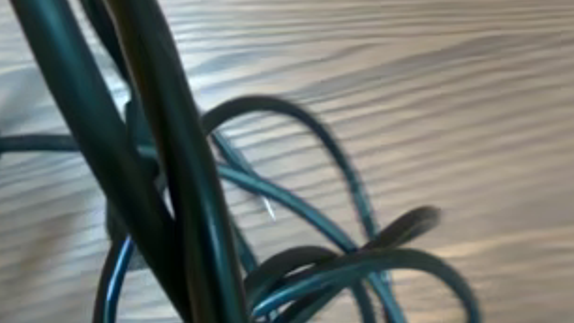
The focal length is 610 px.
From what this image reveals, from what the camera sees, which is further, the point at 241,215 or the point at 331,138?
the point at 331,138

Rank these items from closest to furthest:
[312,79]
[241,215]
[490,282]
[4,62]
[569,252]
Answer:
1. [4,62]
2. [241,215]
3. [312,79]
4. [490,282]
5. [569,252]

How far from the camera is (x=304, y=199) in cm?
32.2

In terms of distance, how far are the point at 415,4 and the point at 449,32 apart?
2.7cm

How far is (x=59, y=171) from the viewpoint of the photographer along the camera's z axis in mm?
278

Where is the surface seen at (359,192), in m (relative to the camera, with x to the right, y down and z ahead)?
(0.039, 0.017, 0.335)

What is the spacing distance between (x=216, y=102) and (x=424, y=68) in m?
0.127

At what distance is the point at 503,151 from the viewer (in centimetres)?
37.4

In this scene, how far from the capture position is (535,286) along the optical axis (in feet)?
1.222

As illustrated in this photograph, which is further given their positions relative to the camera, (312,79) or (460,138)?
(460,138)

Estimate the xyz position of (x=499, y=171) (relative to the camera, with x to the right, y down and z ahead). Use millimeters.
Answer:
(127, 7, 371)

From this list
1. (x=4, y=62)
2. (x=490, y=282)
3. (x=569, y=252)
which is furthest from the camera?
(x=569, y=252)

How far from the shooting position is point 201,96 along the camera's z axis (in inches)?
12.10

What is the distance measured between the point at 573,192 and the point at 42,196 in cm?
31.5

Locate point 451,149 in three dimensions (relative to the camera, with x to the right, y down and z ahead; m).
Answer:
(0.095, -0.007, 0.359)

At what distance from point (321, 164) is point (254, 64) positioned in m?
0.063

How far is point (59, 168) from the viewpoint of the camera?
27.9 centimetres

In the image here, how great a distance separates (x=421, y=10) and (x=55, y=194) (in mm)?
227

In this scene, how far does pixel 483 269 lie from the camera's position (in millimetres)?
360

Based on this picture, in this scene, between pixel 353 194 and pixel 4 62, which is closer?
pixel 4 62

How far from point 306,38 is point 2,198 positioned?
6.82 inches

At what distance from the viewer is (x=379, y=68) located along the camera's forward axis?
1.138ft

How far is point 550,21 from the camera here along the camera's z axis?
39.7 centimetres
